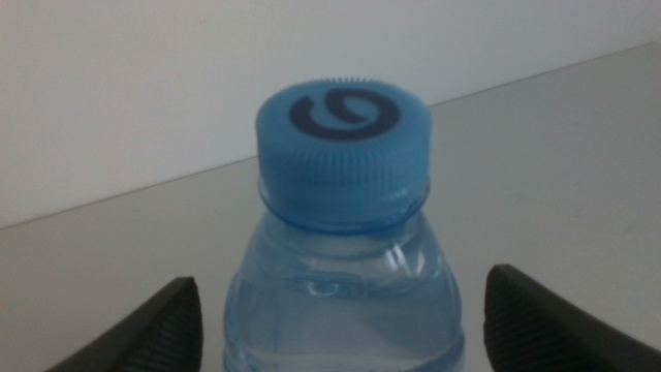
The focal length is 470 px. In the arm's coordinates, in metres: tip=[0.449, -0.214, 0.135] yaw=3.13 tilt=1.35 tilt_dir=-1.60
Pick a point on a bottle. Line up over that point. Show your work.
Bottle: at (343, 134)
Where the gripper would land: below the image
Error right in the image: about 0.012 m
Error up in the image: about 0.247 m
Image right, in the arm's axes = (cos(yaw), sin(yaw)) = (cos(3.13), sin(3.13)) = (-1.000, 0.012)
Image up, in the arm's axes = (-sin(yaw), cos(yaw)) = (-0.012, -1.000)
Move = error right * image right + error up * image up = 0.012 * (-1.000, 0.012) + 0.247 * (-0.012, -1.000) = (-0.015, -0.247) m
Goal = tip + move = (0.449, -0.214) + (-0.015, -0.247) = (0.434, -0.461) m
Distance to move = sqrt((-0.015)^2 + (-0.247)^2) = 0.247 m
Lined up to begin with (within 0.02 m)? 0.247 >= 0.02, so no
